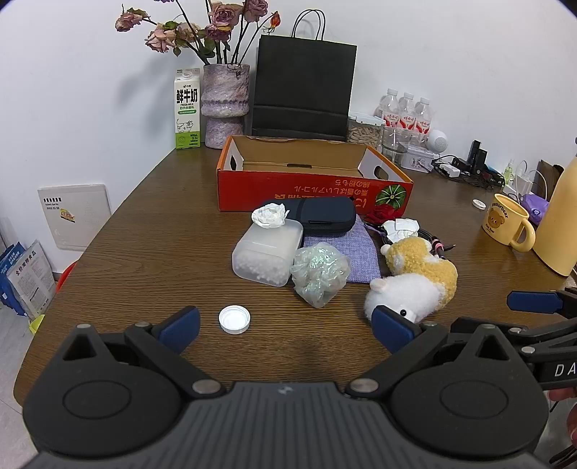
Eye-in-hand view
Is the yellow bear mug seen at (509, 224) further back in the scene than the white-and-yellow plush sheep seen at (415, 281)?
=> Yes.
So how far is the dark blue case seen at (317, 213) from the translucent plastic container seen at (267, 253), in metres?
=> ~0.105 meters.
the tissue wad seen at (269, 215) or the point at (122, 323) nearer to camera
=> The point at (122, 323).
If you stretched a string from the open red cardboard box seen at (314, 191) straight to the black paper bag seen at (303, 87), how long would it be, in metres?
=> ~0.386 meters.
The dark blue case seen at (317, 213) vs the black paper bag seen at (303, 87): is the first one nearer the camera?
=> Yes.
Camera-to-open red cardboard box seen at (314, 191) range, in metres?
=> ~0.420 meters.
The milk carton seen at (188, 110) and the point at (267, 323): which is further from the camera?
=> The milk carton seen at (188, 110).
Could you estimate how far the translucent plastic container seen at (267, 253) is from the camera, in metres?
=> ~0.285 meters.
